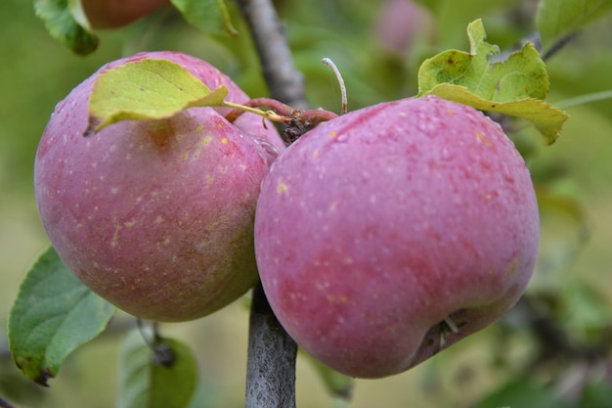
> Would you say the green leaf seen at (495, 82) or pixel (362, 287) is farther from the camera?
the green leaf seen at (495, 82)
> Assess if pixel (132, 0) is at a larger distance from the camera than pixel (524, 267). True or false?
true
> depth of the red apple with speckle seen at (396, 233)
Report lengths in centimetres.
approximately 26.9 centimetres
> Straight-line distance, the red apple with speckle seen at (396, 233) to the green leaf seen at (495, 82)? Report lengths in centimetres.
approximately 7.0 centimetres
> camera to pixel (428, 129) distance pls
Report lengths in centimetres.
approximately 28.1 centimetres
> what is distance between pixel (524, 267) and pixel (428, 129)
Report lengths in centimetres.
approximately 4.5 centimetres
